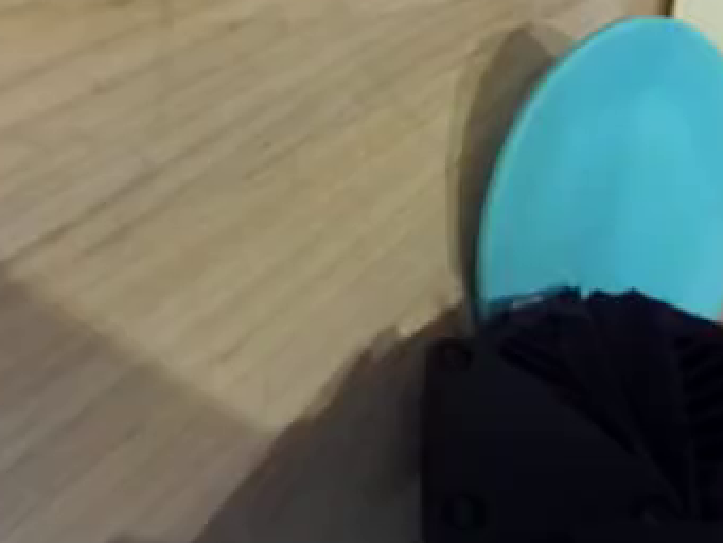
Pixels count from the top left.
Input: With the point at (249, 13) as zero, what's the depth of the point at (482, 230)?
Output: 5.5 cm
Input: Need the closer of the point at (531, 143) and the point at (177, 529) to the camera.
Output: the point at (177, 529)
Input: Checking: how far is the point at (242, 497) from the point at (482, 230)?
Output: 8.7 cm
Input: Straight-line distance, the point at (531, 143) to the point at (179, 310)?
Output: 10.7 cm
Input: How far away does the point at (242, 497) sit from the point where this was shot?
Output: 13.3 cm
Input: Does the point at (179, 310) sit beyond the 5 cm mark from the camera? (Y/N)
Output: Y
Input: how far away is the point at (126, 310) from the camera in this shot
Output: 11.4 cm
